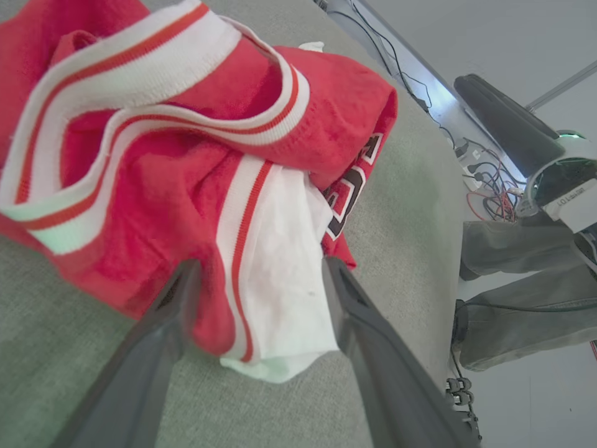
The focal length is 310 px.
1. which is deeper pixel [400, 273] or pixel [226, 88]
Pixel [400, 273].
2. Checking: how far is the garment at [143, 180] from my camera right now? Report lengths in cm.
10.1 centimetres.
3. Tell me the distance from the viewpoint to pixel [58, 360]. Report lengths in cm.
10.7 centimetres.
4. Measure how far pixel [255, 139] and the garment at [143, 180] are from each other. Report lengths in cm.
4.4 centimetres.
